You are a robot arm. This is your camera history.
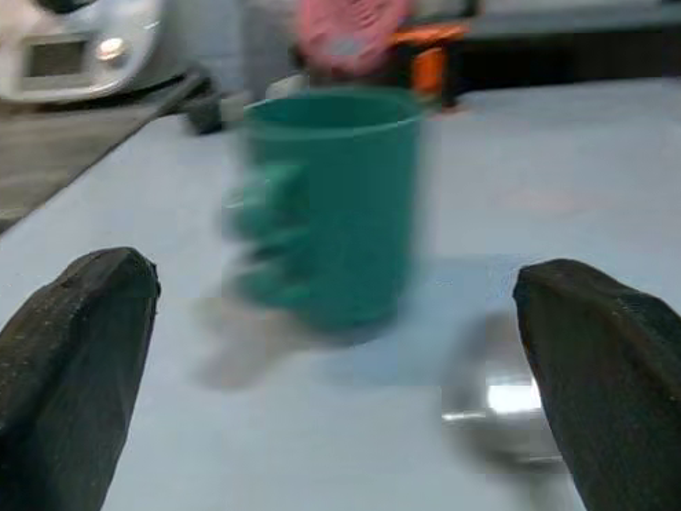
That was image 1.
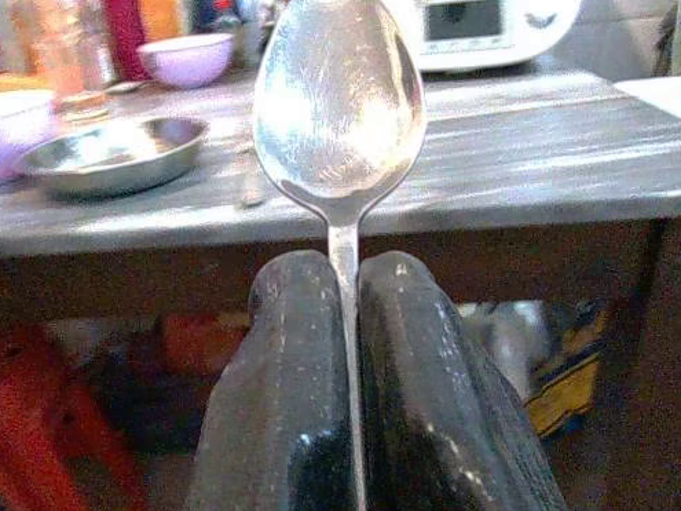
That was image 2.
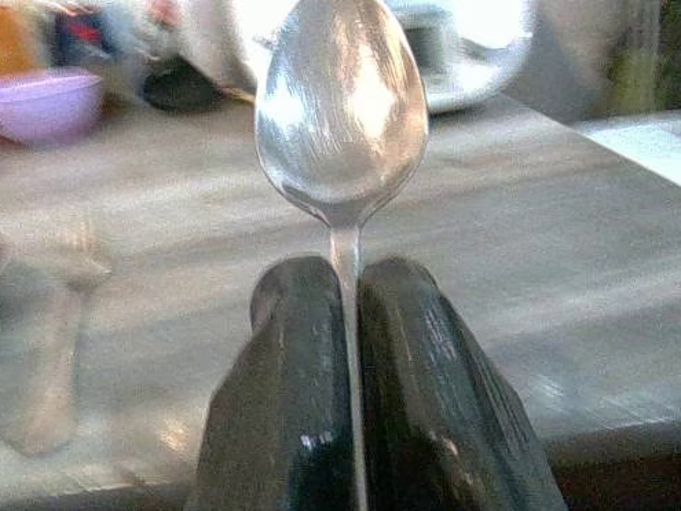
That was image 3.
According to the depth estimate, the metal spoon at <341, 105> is 12.3cm from the camera.
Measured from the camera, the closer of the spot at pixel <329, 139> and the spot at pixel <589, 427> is the spot at pixel <329, 139>.
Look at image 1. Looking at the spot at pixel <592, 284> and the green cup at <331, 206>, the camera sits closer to the spot at pixel <592, 284>.
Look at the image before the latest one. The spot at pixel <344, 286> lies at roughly 10.8cm from the camera.
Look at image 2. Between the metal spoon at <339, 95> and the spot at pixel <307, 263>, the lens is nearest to the spot at pixel <307, 263>.
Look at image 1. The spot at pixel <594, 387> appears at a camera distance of 7.9cm.
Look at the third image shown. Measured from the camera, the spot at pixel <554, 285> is 27.0cm away.
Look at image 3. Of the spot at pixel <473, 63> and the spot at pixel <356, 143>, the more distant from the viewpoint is the spot at pixel <473, 63>.
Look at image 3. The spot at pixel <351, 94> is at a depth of 12.3cm.
